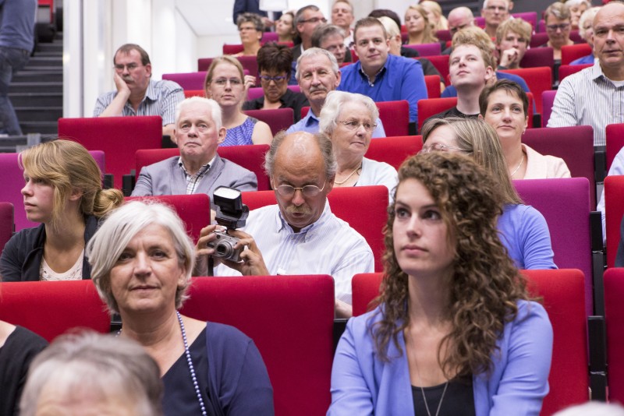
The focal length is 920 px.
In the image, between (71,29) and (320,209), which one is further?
(71,29)

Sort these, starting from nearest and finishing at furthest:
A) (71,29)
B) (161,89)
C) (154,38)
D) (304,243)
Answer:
1. (304,243)
2. (161,89)
3. (71,29)
4. (154,38)

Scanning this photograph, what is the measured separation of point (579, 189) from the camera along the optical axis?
2066 millimetres

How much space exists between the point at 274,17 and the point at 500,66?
3.12 metres

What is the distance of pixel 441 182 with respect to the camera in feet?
4.40

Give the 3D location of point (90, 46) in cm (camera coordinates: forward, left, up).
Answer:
(509, 123, 90)

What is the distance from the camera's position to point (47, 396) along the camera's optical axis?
805 millimetres

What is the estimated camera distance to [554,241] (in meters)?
2.06

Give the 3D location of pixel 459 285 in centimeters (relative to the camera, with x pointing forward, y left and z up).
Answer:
(135, -22, -11)

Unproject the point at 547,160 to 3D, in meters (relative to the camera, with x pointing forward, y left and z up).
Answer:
(2.41, -0.62, 0.13)

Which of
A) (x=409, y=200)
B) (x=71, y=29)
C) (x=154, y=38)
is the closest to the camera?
(x=409, y=200)

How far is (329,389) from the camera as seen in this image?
153 cm

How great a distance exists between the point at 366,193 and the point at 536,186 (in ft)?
1.28

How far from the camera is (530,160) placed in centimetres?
241

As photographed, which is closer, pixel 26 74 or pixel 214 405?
pixel 214 405

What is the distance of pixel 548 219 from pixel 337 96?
2.60 ft

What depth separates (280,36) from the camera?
218 inches

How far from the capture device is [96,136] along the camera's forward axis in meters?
3.20

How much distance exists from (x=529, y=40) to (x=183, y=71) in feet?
17.5

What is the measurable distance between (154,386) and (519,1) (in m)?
7.19

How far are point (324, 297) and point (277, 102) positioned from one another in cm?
227

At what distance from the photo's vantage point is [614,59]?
321 cm

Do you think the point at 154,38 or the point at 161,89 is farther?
the point at 154,38
